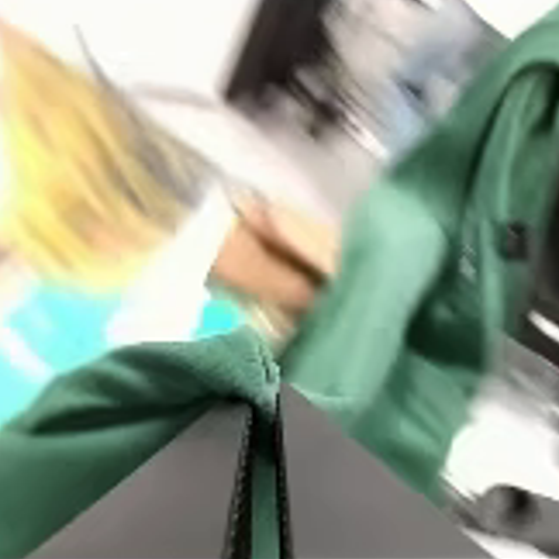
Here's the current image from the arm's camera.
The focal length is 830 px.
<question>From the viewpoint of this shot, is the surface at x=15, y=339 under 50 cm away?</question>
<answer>no</answer>
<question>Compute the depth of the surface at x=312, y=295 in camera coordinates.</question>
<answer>99.8 cm</answer>
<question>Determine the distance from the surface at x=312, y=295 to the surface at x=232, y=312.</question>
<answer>10.1 cm</answer>
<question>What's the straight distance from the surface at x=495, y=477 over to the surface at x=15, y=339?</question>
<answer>59.2 cm</answer>
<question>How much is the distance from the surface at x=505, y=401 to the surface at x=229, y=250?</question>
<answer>45.2 cm</answer>
